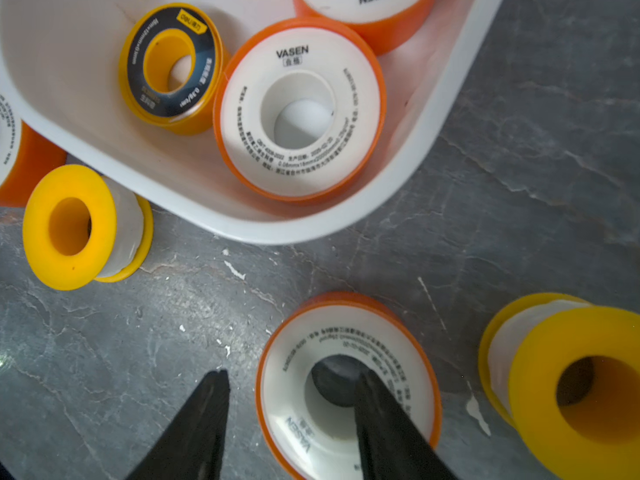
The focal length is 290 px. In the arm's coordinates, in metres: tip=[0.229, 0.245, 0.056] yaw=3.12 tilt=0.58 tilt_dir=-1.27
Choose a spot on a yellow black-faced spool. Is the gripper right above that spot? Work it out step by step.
Yellow black-faced spool: pixel (176, 33)
Spot straight below the gripper: (304, 356)
Offset right in the picture ~ -0.061 m
Offset up in the picture ~ 0.136 m
Picture right, in the arm's axes = (cos(yaw), sin(yaw)) = (cos(3.12), sin(3.12)) = (-1.000, 0.022)
Picture up, in the arm's axes = (-sin(yaw), cos(yaw)) = (-0.022, -1.000)
Move = offset right * picture right + offset up * picture up = -0.061 * (-1.000, 0.022) + 0.136 * (-0.022, -1.000) = (0.058, -0.137) m
New position = tip + move = (0.229, 0.245) + (0.058, -0.137) = (0.287, 0.108) m
Length of the move = sqrt(0.058**2 + (-0.137)**2) = 0.149 m
Lined up (within 0.02 m)? 0.149 >= 0.02, so no
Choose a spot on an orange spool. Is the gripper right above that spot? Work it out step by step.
Orange spool: pixel (305, 60)
Spot straight below the gripper: (304, 356)
Offset right in the picture ~ 0.002 m
Offset up in the picture ~ 0.114 m
Picture right, in the arm's axes = (cos(yaw), sin(yaw)) = (cos(3.12), sin(3.12)) = (-1.000, 0.022)
Picture up, in the arm's axes = (-sin(yaw), cos(yaw)) = (-0.022, -1.000)
Move = offset right * picture right + offset up * picture up = 0.002 * (-1.000, 0.022) + 0.114 * (-0.022, -1.000) = (-0.005, -0.114) m
New position = tip + move = (0.229, 0.245) + (-0.005, -0.114) = (0.224, 0.131) m
Length of the move = sqrt((-0.005)**2 + (-0.114)**2) = 0.114 m
Lined up (within 0.02 m)? 0.114 >= 0.02, so no
